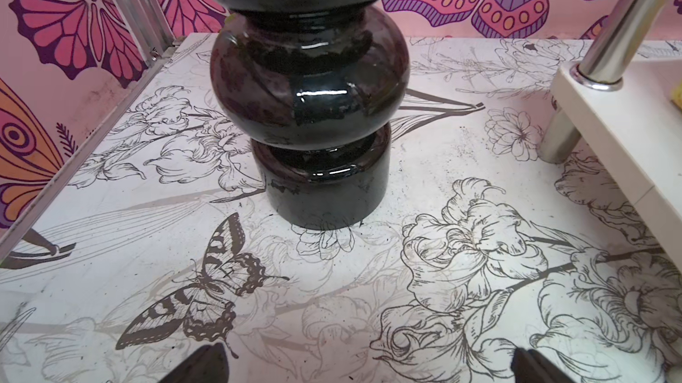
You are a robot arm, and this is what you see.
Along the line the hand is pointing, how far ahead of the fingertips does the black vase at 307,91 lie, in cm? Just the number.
7.5

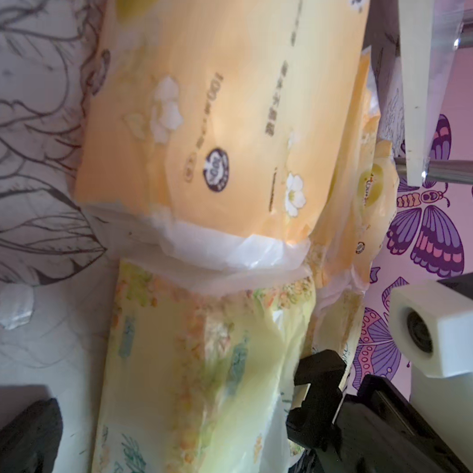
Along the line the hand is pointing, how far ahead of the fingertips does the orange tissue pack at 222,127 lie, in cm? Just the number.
1.7

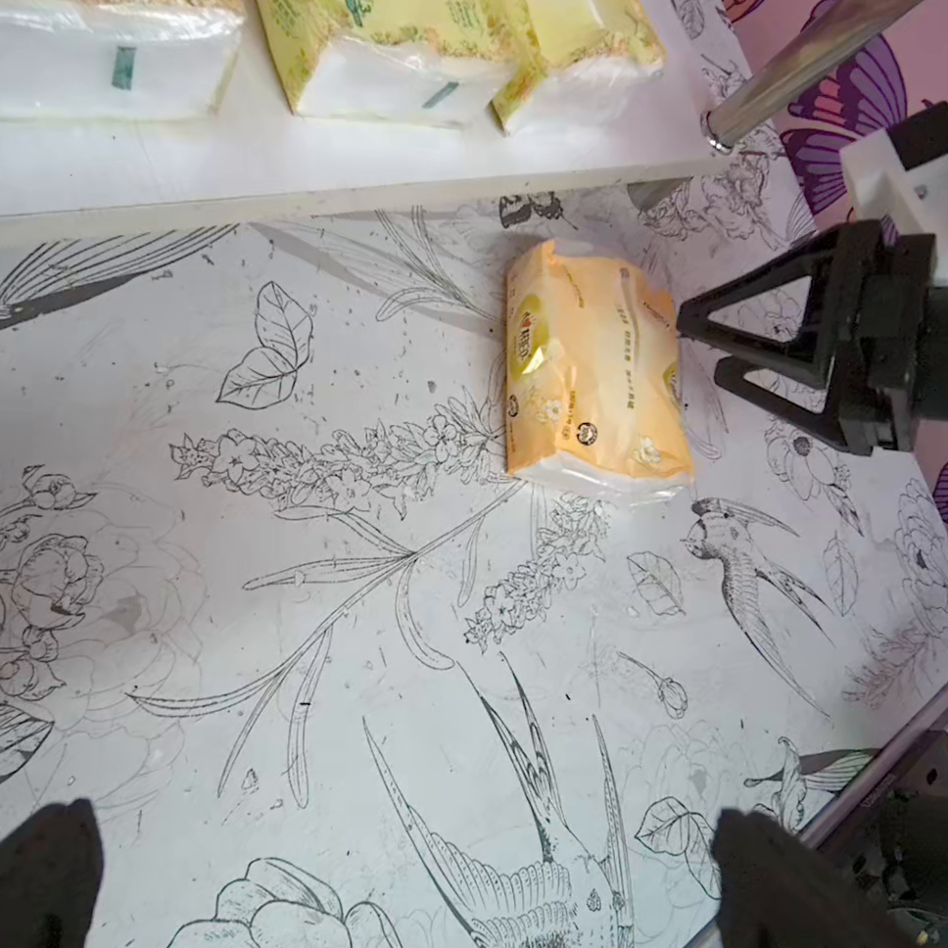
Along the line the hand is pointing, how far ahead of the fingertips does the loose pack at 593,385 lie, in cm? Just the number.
25.5

